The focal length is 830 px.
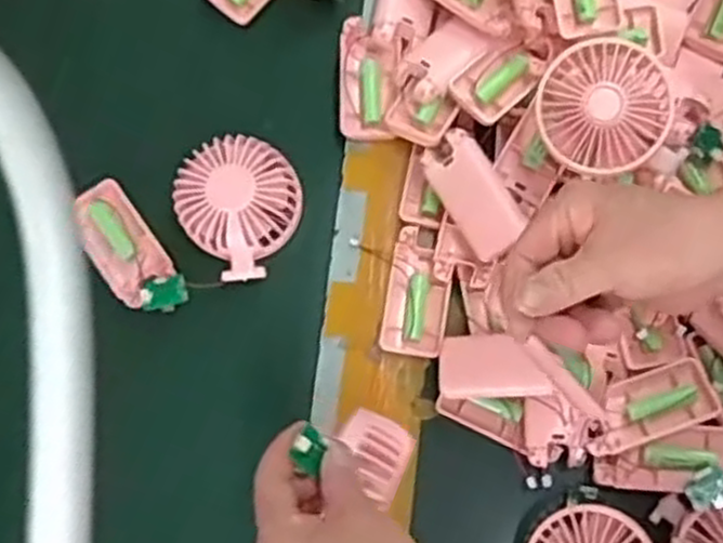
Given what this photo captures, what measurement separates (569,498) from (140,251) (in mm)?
361

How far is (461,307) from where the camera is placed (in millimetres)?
621

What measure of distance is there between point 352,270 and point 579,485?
22.7 centimetres

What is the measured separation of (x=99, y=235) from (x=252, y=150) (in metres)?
0.134

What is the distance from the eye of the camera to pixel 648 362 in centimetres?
55.8

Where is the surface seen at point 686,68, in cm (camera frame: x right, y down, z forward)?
(24.6, -15.3, 60.7)

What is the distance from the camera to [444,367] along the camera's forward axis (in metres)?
0.590

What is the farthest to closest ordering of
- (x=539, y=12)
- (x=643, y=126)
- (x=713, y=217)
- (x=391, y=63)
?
1. (x=391, y=63)
2. (x=539, y=12)
3. (x=643, y=126)
4. (x=713, y=217)

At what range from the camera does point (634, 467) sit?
55.0cm

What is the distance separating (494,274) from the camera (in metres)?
0.594

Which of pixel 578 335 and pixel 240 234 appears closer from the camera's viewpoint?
pixel 578 335

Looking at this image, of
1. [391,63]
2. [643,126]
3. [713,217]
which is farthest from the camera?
[391,63]

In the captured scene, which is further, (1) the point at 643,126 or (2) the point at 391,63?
(2) the point at 391,63

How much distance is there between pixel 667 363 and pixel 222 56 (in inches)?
20.46

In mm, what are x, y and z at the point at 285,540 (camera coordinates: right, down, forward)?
(-34, 125, 390)

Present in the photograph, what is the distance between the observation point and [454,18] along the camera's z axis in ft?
2.049

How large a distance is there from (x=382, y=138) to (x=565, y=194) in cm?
26.0

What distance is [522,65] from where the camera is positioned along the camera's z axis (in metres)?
0.601

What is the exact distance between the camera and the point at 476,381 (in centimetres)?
57.7

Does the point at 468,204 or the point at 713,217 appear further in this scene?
the point at 468,204

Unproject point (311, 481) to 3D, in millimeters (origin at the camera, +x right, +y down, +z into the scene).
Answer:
(-25, 111, 440)

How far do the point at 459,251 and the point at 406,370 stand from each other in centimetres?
9.7

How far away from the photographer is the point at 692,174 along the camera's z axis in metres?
0.567
